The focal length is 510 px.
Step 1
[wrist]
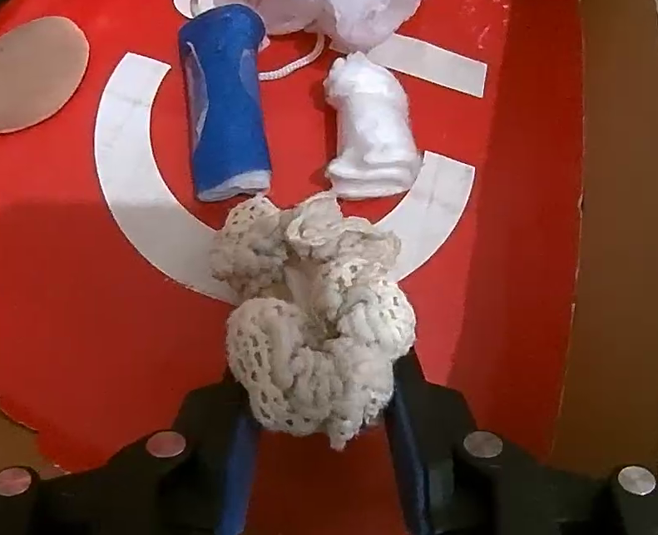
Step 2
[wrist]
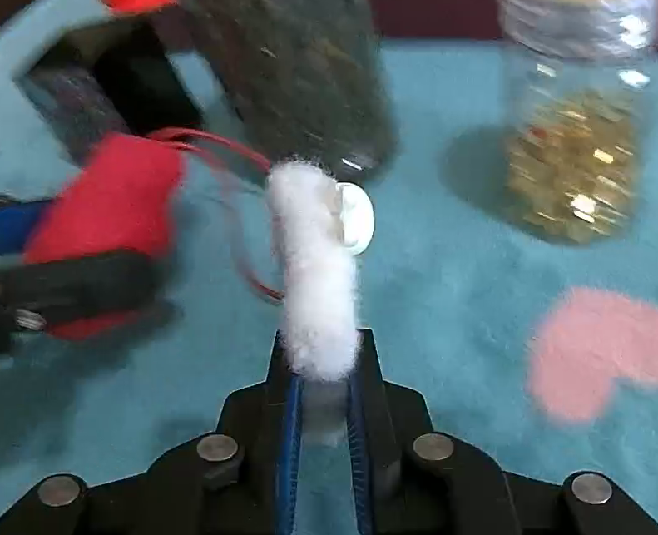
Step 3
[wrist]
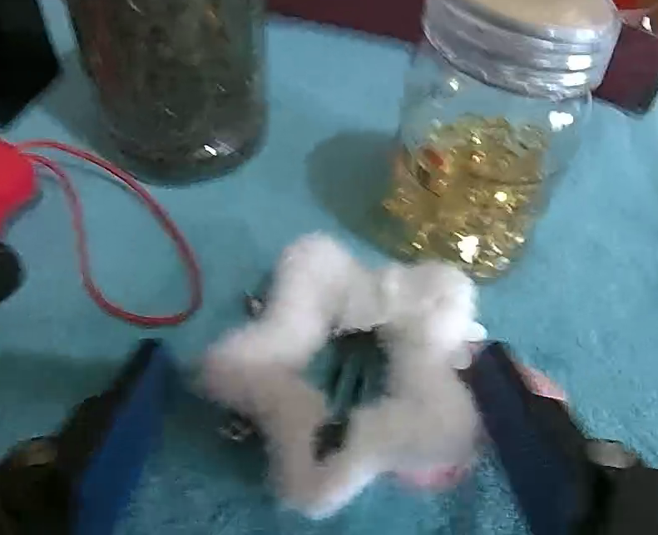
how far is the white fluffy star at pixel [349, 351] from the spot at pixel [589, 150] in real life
approximately 12.2 cm

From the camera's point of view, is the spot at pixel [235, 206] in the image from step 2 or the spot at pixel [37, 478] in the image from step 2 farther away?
the spot at pixel [235, 206] in the image from step 2

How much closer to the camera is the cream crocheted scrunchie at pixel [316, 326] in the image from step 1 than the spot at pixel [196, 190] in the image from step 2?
10.3 cm

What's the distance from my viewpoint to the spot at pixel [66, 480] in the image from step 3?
approximately 6.5 cm

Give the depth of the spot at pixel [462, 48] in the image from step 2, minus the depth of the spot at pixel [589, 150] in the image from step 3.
4.7 cm

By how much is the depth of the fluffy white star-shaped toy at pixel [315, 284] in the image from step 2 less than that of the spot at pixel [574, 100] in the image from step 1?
7.3 cm

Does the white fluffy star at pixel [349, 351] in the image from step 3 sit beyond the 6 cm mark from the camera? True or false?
true

